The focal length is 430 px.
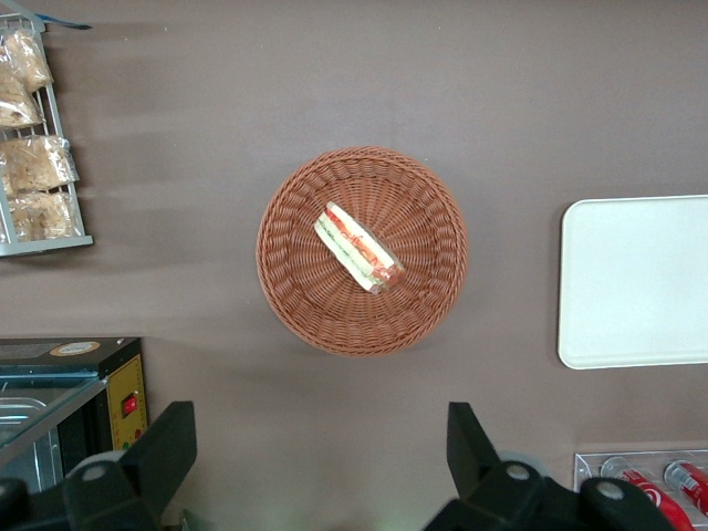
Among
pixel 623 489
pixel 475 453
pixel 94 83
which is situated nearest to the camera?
pixel 623 489

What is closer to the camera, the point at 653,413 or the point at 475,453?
the point at 475,453

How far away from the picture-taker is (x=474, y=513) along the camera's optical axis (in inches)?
3.27

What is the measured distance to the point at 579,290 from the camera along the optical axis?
63.5 centimetres

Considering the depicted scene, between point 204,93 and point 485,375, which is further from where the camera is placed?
point 485,375

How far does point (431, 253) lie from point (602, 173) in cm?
27.3

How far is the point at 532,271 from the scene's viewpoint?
0.63 metres

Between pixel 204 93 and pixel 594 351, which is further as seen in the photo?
pixel 594 351

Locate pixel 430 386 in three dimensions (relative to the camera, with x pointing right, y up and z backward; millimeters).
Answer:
(113, -177, -658)

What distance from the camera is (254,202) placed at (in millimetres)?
611

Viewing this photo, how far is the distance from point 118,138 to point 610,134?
2.253 ft

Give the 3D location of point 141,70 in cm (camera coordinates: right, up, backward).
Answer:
(-29.2, 27.2, -57.7)

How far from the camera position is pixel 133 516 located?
0.08 m

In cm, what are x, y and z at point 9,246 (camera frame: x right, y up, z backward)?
(-39.2, 2.8, -48.1)

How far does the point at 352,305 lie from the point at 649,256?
44.6 cm

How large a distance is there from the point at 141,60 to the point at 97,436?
1.631 ft

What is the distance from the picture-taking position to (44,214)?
0.56m

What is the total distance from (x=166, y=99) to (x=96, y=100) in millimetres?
93

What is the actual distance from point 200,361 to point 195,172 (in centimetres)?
27.9

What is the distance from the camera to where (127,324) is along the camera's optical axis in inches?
24.93

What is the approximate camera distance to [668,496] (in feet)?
2.13

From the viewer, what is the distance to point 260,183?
60.6 centimetres

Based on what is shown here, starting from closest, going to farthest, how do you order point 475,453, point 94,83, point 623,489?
point 623,489, point 475,453, point 94,83
